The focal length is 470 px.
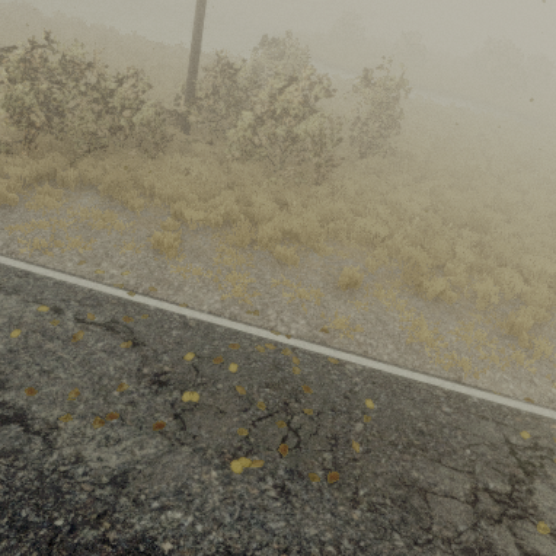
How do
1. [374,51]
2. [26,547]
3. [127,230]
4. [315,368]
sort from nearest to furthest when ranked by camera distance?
[26,547] → [315,368] → [127,230] → [374,51]

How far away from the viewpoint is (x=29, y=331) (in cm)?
665

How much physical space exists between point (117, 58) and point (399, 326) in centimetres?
1808

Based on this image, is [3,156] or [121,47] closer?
[3,156]

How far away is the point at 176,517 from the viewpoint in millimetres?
5014

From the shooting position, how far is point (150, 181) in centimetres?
1063

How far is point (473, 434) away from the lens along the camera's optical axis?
638 cm

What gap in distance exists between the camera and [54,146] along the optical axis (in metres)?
11.1

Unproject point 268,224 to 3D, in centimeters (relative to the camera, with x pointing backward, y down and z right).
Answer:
(-960, -114, -18)

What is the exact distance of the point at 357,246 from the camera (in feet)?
33.3

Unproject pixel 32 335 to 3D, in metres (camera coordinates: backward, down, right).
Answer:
(-6.59, 0.71, -3.26)

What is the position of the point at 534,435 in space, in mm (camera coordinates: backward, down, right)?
(-6524, 2079, 3478)

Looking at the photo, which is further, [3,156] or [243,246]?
[3,156]

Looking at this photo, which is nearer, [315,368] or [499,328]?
[315,368]

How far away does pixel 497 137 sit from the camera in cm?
1820

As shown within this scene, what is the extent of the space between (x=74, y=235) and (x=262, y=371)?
473cm

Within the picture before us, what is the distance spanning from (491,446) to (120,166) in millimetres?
9720

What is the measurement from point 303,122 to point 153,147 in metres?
3.96

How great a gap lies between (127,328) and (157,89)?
11622mm

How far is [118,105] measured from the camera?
35.6ft

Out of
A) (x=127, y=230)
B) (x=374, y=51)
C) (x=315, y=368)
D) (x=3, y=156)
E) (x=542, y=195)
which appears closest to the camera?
(x=315, y=368)

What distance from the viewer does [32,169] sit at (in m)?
10.1
